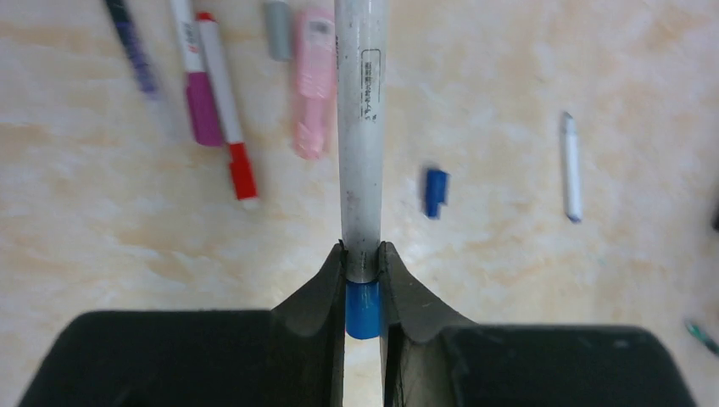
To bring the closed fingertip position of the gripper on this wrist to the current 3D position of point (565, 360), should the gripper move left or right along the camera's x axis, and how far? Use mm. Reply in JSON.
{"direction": "right", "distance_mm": 17}

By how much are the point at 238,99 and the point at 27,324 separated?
0.598 feet

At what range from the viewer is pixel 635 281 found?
33.1 cm

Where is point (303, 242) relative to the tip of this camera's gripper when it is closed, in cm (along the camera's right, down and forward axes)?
(-4.2, 0.6, 9.6)

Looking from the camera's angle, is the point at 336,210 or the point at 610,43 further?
the point at 610,43

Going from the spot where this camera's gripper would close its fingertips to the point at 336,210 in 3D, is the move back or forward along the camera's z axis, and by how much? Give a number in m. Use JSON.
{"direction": "forward", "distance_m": 0.097}

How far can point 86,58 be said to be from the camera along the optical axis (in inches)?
7.64

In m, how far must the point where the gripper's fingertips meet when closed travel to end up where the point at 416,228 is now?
0.12

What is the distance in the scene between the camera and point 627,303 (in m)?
0.33

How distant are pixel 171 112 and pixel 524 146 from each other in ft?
0.78

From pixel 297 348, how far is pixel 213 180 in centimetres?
20.2

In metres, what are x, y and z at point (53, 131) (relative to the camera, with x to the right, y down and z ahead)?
(-0.170, -0.039, 0.197)

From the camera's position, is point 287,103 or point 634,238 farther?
point 634,238

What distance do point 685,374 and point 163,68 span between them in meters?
0.54

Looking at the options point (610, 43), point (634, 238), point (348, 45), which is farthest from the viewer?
point (634, 238)

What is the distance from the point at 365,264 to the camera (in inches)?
5.41

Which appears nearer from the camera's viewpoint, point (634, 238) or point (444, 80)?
point (444, 80)

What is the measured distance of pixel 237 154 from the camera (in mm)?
213

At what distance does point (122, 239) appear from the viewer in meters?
0.22

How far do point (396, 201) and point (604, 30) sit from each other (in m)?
0.20

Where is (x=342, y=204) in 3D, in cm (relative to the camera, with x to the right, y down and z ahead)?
(-0.8, 0.0, 13.0)

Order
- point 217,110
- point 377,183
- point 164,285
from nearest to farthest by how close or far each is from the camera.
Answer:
point 377,183, point 217,110, point 164,285

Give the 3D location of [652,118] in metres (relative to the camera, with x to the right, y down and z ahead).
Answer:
(0.235, -0.070, 0.296)

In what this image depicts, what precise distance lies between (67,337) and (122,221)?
21.6cm

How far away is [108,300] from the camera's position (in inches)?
8.77

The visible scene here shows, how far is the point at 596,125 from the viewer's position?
0.28 meters

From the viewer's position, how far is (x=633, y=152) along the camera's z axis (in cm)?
29.9
